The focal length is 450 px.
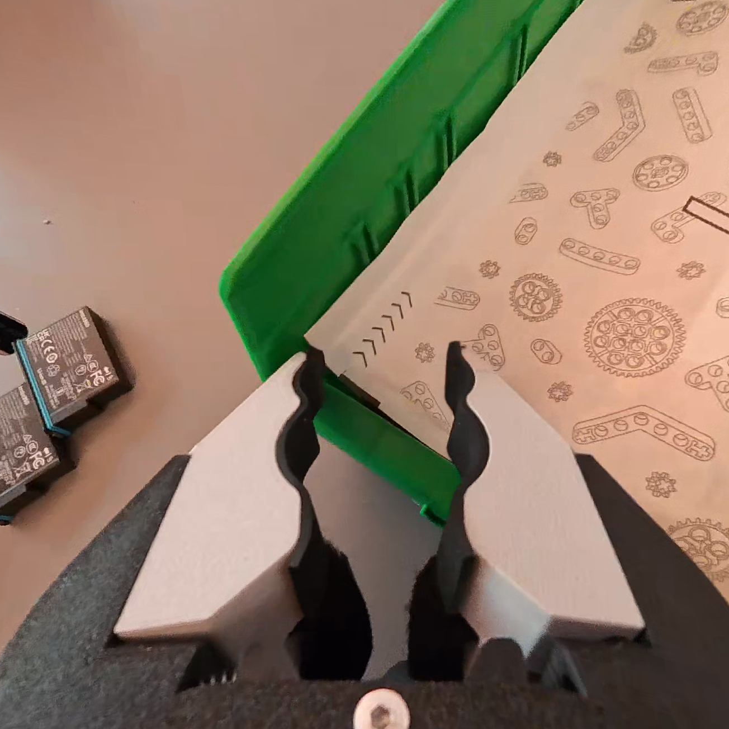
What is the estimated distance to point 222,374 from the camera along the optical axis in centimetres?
22.2

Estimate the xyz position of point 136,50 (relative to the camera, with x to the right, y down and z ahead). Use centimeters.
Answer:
(-14.6, -20.1, 32.3)

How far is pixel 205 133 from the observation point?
283 mm

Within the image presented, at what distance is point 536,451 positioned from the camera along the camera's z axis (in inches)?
3.62

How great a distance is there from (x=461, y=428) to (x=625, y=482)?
80mm

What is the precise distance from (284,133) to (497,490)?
253mm

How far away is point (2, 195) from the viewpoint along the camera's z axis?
0.974 ft

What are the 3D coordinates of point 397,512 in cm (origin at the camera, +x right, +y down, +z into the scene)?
(1.4, 6.2, 18.1)

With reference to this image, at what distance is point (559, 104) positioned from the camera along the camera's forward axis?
0.197 metres

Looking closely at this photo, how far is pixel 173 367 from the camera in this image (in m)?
0.228

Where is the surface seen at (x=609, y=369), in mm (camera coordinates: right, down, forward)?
(89, 3, 158)

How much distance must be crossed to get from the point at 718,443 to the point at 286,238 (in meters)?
0.149

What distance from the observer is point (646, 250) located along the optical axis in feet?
0.559

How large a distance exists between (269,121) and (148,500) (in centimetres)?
25.3

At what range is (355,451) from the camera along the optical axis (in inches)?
5.77

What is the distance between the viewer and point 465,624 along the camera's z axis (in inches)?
6.20
